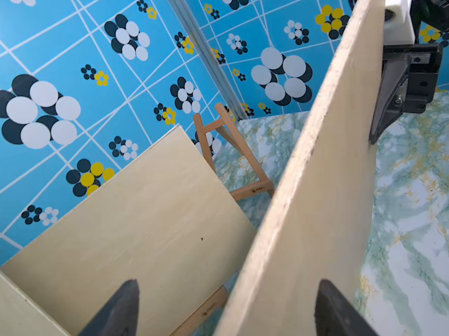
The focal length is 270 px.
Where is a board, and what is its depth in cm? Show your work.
Location: (161, 229)
Edges: (89, 196), (188, 317)
Size in pixels = sqrt((188 - 89)**2 + (317 - 196)**2) = 156 px
True size ~ 30.4 cm
Distance = focal length * true size / size in pixels = 270 * 30.4 / 156 = 52.6 cm
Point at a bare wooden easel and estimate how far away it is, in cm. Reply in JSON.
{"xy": [262, 186], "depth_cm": 68.8}
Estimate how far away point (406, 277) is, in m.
0.445
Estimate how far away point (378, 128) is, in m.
0.263
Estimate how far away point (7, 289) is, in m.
0.398
